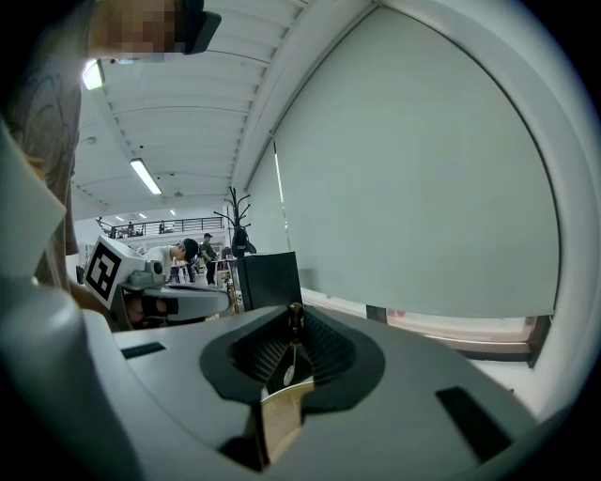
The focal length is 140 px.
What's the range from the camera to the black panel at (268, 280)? 85.0 cm
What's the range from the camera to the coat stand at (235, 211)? 130.1 cm
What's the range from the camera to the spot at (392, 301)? 61.0 cm
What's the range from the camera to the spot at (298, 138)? 116.2 cm
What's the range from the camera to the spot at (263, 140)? 175.4 cm
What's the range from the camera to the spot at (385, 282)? 64.7 cm
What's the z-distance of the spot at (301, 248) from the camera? 129.5 cm
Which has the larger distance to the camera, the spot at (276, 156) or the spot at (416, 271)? the spot at (276, 156)
